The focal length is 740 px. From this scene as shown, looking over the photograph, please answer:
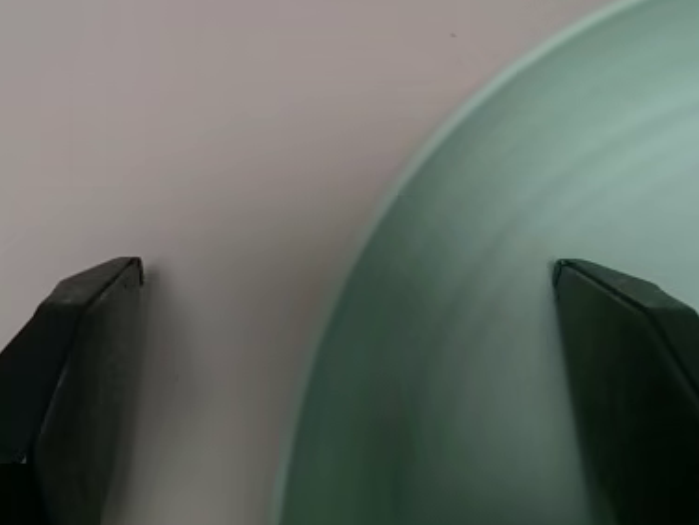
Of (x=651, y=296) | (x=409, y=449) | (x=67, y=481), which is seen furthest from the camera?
(x=409, y=449)

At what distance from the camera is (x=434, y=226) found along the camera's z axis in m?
0.131

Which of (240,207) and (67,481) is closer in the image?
(67,481)

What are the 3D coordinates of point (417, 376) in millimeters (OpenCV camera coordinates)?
(11, 19, 126)

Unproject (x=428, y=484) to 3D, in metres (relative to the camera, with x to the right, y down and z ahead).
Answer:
(0.012, 0.035, 0.122)

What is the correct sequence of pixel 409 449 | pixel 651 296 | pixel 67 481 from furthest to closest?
1. pixel 409 449
2. pixel 651 296
3. pixel 67 481

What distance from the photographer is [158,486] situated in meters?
0.121

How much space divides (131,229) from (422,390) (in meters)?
0.060

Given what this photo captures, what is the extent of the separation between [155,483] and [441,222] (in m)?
0.066

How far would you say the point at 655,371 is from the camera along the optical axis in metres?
0.093

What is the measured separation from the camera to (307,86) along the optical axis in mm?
143

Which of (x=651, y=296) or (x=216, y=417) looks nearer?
(x=651, y=296)

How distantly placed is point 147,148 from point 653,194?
0.094 meters

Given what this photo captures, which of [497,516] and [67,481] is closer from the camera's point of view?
[67,481]

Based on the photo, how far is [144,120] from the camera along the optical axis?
0.463 ft

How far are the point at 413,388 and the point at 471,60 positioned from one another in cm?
6.4

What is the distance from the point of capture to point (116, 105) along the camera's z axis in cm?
14.2

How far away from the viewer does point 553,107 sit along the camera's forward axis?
135mm

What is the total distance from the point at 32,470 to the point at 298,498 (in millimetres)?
56

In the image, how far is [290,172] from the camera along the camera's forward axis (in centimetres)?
13.7

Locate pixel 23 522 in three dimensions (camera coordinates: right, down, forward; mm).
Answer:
(-34, 27, 75)

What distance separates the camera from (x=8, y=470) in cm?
7.1
